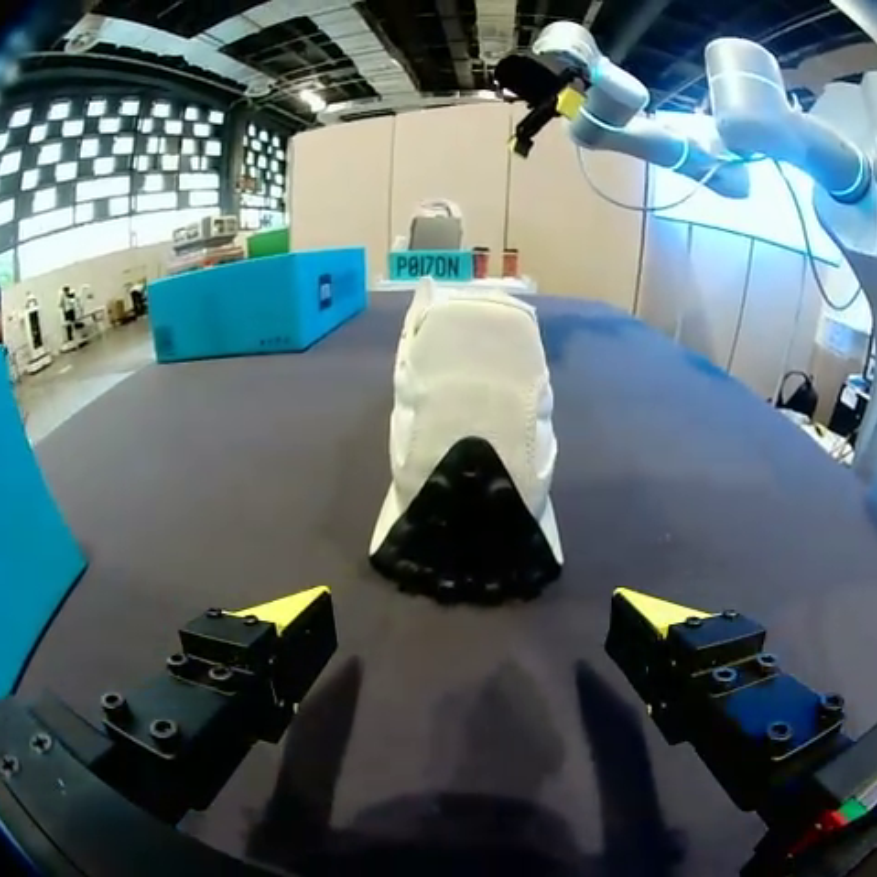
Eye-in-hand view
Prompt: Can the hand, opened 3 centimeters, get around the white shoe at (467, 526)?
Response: No.

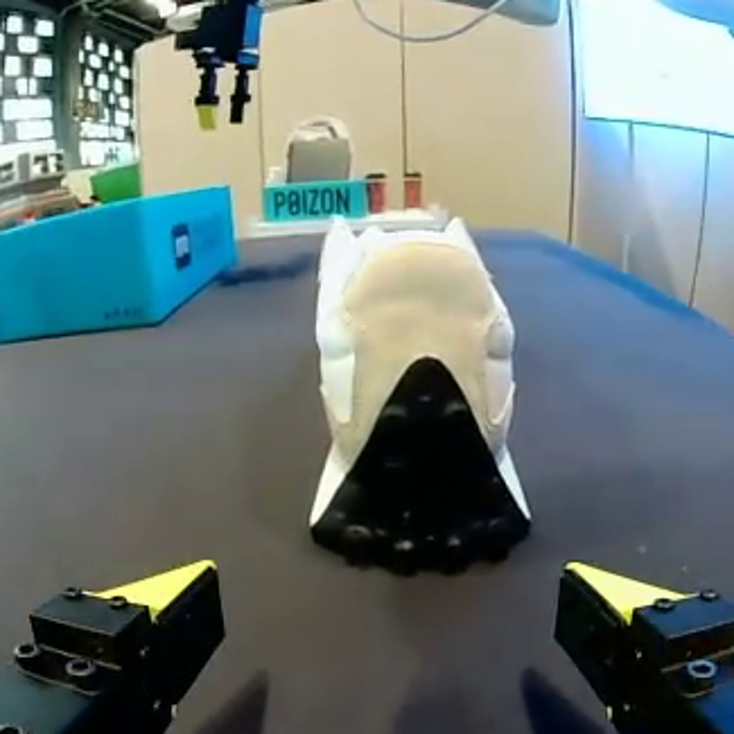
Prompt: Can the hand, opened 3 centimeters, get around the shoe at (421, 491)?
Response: No.

